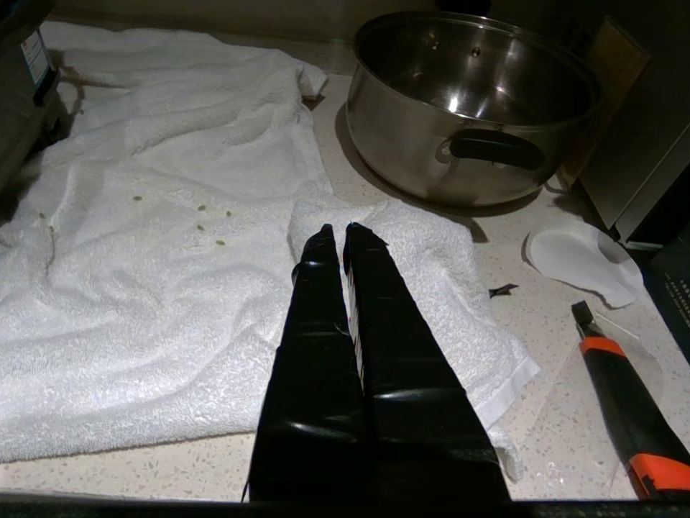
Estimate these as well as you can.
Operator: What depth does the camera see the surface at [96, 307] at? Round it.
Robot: approximately 34 cm
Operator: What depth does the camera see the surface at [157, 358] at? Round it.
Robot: approximately 32 cm
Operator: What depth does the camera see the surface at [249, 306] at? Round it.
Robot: approximately 36 cm
